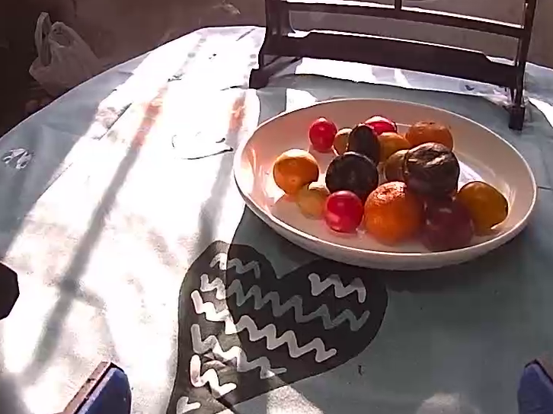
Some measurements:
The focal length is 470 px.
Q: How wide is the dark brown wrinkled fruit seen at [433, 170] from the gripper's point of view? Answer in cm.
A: 3.9 cm
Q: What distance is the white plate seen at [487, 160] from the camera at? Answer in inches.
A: 16.8 in
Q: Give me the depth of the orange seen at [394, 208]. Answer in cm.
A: 33.0 cm
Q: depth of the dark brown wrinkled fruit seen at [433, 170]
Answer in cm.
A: 31.6 cm
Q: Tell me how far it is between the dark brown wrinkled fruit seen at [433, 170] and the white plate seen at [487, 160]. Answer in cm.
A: 14.0 cm
